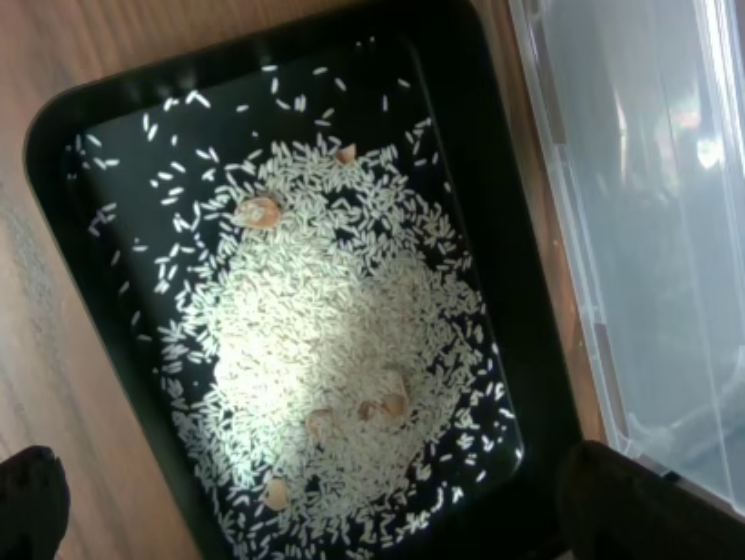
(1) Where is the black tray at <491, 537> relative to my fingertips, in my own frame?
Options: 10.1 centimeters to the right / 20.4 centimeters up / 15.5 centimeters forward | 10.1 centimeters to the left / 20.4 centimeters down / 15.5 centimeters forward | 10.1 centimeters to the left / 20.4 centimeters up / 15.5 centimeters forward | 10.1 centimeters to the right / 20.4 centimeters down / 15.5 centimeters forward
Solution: 10.1 centimeters to the right / 20.4 centimeters down / 15.5 centimeters forward
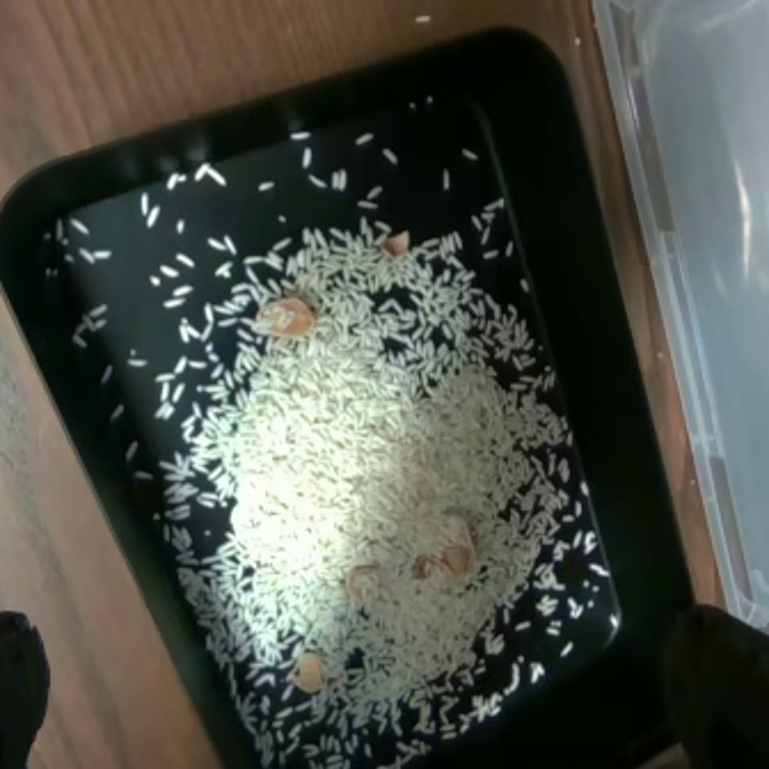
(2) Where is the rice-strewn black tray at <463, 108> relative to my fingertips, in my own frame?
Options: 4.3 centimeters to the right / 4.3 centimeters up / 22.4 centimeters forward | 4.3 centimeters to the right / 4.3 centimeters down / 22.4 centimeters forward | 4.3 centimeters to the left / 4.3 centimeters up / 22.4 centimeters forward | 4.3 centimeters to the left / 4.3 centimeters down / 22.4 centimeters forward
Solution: 4.3 centimeters to the right / 4.3 centimeters up / 22.4 centimeters forward
